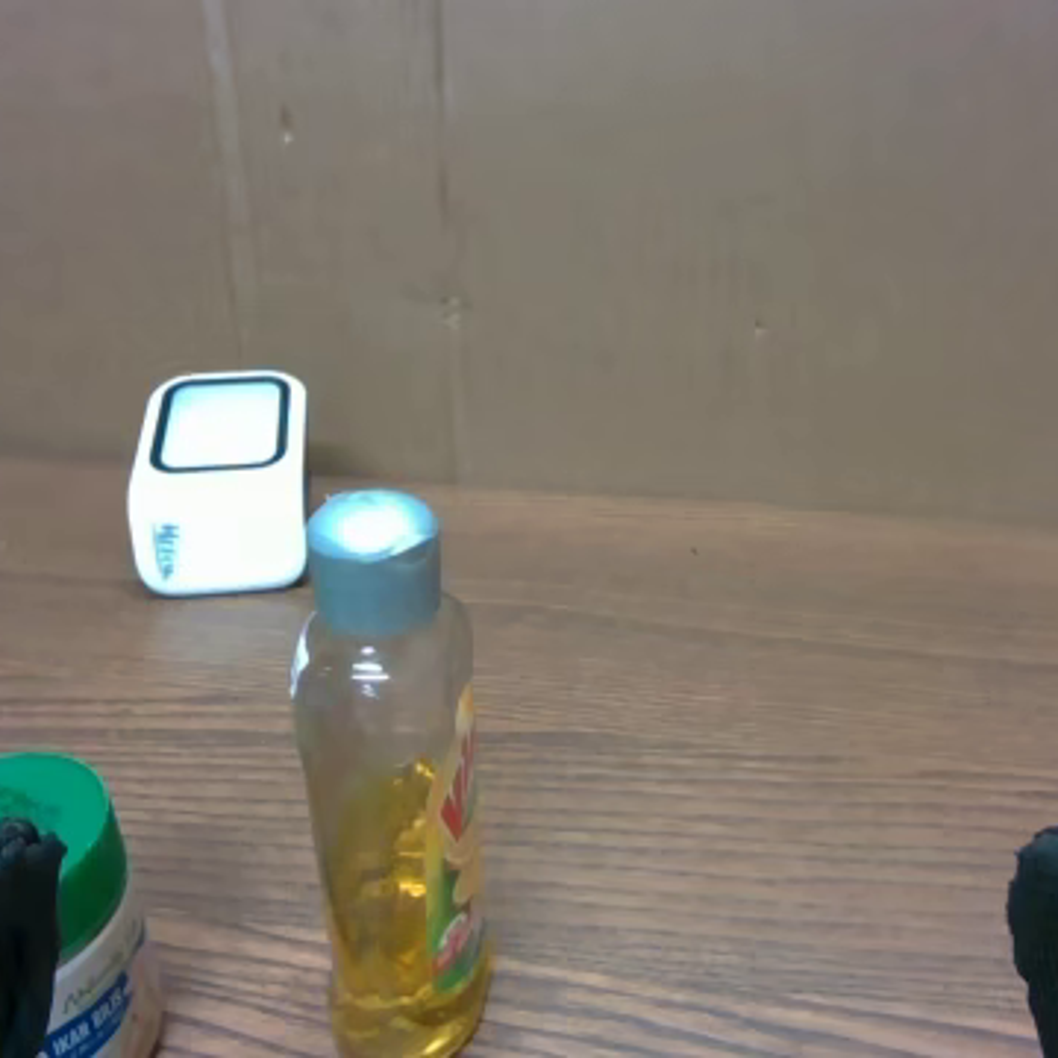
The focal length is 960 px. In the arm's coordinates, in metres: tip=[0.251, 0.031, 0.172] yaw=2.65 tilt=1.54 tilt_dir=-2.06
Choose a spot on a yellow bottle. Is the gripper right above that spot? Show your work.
Yellow bottle: at (380, 659)
Where the gripper would land: below the picture
Offset right in the picture ≈ -0.042 m
Offset up in the picture ≈ 0.118 m
Picture right, in the arm's axes = (cos(yaw), sin(yaw)) = (cos(2.65), sin(2.65)) = (-0.882, 0.472)
Picture up, in the arm's axes = (-sin(yaw), cos(yaw)) = (-0.472, -0.882)
Move = offset right · picture right + offset up · picture up = -0.042 · (-0.882, 0.472) + 0.118 · (-0.472, -0.882) = (-0.019, -0.124) m
Target = tip + move = (0.251, 0.031) + (-0.019, -0.124) = (0.232, -0.093) m
Length of the move = √((-0.019)² + (-0.124)²) = 0.125 m
Lined up (within 0.02 m)? 0.125 ≥ 0.02, so no
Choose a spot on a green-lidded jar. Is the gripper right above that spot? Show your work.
Green-lidded jar: at (42, 789)
Where the gripper would land: below the picture
Offset right in the picture ≈ -0.137 m
Offset up in the picture ≈ 0.125 m
Picture right, in the arm's axes = (cos(yaw), sin(yaw)) = (cos(2.65), sin(2.65)) = (-0.882, 0.472)
Picture up, in the arm's axes = (-sin(yaw), cos(yaw)) = (-0.472, -0.882)
Move = offset right · picture right + offset up · picture up = -0.137 · (-0.882, 0.472) + 0.125 · (-0.472, -0.882) = (0.062, -0.175) m
Target = tip + move = (0.251, 0.031) + (0.062, -0.175) = (0.313, -0.144) m
Length of the move = √(0.062² + (-0.175)²) = 0.186 m
Lined up (within 0.02 m)? 0.186 ≥ 0.02, so no
